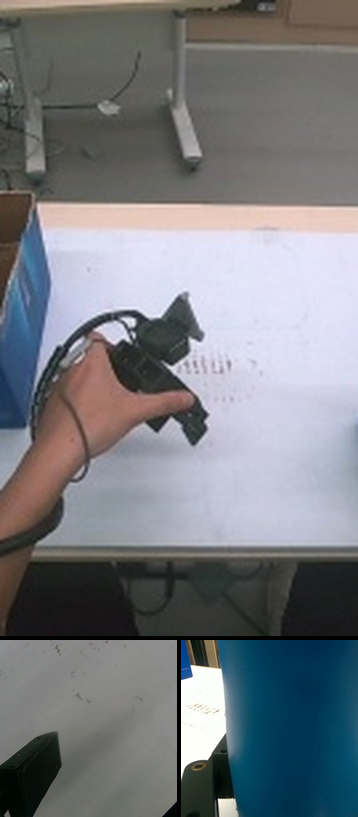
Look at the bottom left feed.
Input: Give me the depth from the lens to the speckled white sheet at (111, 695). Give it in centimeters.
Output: Roughly 17.8 cm from the viewpoint.
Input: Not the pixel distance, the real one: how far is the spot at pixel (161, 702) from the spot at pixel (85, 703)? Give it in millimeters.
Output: Approximately 96 mm.
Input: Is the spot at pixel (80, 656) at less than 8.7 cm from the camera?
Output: no
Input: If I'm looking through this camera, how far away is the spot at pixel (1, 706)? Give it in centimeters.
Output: I'd estimate 16.3 cm.
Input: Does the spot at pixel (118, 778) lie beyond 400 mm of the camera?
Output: no
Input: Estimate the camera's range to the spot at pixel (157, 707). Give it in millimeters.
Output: 190 mm, roughly.
